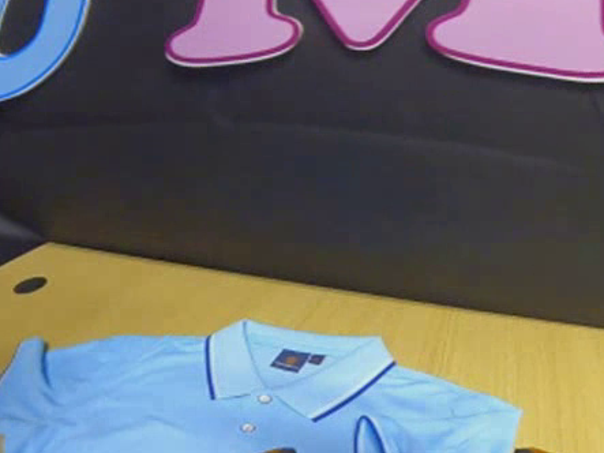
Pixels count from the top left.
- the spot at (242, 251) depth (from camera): 514 millimeters
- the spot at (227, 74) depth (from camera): 364 millimeters
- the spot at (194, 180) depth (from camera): 464 millimeters
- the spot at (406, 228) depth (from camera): 403 millimeters
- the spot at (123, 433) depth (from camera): 277 millimeters
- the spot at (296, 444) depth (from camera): 273 millimeters
